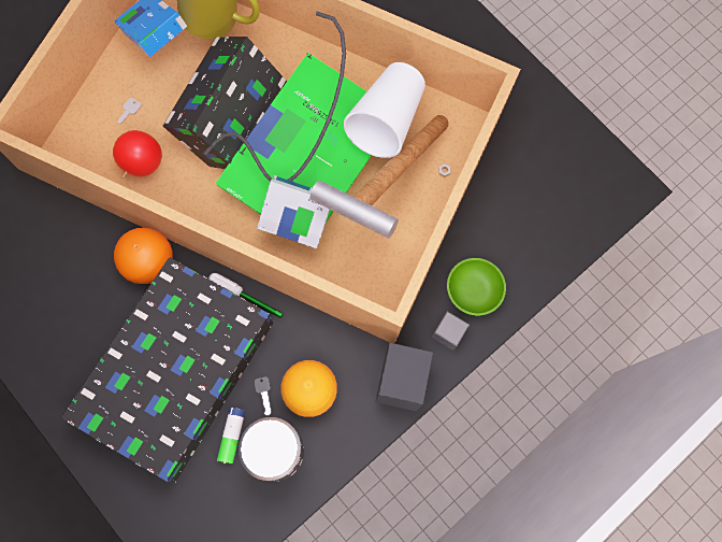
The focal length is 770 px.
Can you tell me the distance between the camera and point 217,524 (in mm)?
992

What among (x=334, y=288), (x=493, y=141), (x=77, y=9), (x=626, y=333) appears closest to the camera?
(x=334, y=288)

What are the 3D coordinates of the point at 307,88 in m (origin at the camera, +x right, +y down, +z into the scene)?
(-0.075, -0.258, 1.085)

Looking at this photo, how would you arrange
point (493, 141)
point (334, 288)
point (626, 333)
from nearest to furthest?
point (334, 288) → point (493, 141) → point (626, 333)

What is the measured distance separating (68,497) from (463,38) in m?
1.021

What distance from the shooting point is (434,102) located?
116.4 cm

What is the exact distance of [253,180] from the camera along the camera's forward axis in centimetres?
106.7

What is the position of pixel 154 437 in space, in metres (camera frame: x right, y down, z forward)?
(-0.258, 0.207, 0.959)

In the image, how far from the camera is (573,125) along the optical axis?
1164mm

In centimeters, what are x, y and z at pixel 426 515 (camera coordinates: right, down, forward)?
(14.5, 54.3, 170.0)

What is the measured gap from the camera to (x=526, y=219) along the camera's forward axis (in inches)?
44.07

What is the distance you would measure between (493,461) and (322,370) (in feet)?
2.879

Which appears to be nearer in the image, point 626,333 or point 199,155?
point 199,155

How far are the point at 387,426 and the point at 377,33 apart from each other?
556 mm

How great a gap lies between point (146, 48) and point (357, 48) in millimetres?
310

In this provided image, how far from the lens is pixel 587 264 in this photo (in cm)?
110.3

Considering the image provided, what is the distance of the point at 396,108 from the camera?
100.0cm

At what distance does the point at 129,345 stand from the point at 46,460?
0.536m

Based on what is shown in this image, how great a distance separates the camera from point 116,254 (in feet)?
3.366

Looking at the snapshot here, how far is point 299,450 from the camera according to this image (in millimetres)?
916

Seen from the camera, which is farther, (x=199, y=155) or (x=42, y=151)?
(x=199, y=155)

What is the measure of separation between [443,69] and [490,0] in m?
1.079
